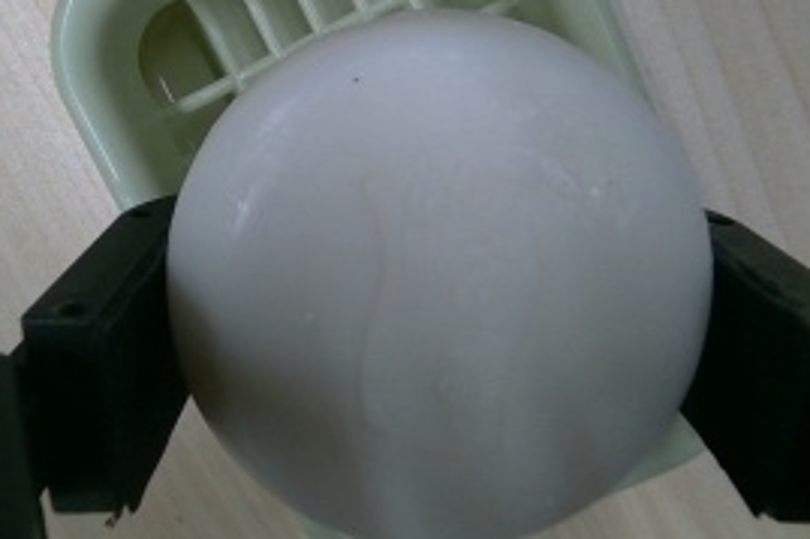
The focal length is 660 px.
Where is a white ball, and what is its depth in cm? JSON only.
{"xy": [441, 242], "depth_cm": 6.7}
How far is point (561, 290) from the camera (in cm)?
6.8
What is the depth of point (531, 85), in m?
0.068
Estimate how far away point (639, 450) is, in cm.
7.3
